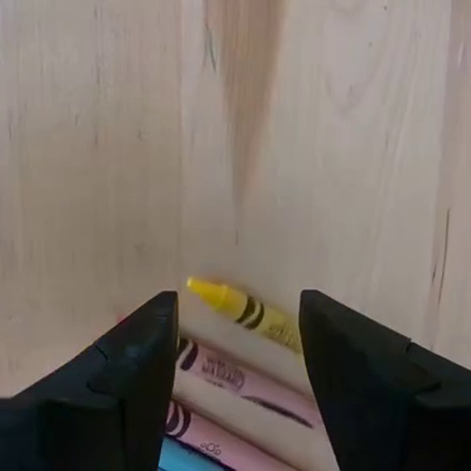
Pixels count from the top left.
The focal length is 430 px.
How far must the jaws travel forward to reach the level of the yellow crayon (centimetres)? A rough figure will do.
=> 2cm
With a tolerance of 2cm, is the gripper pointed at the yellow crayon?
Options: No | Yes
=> Yes
